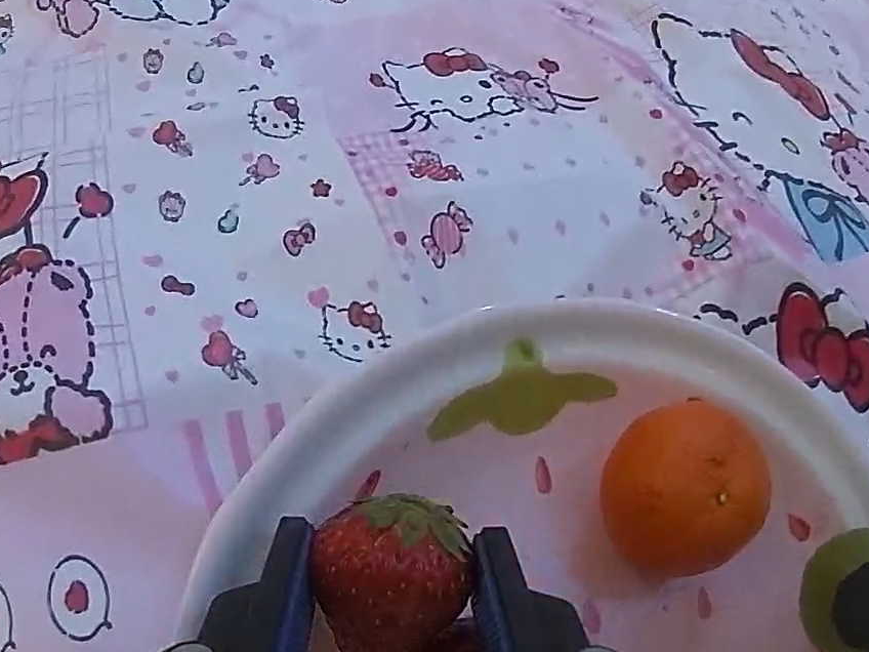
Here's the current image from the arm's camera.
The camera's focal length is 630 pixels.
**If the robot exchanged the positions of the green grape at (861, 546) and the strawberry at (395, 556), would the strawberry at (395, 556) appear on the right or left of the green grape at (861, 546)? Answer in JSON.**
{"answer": "right"}

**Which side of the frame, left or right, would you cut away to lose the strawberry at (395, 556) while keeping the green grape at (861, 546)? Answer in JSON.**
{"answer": "left"}

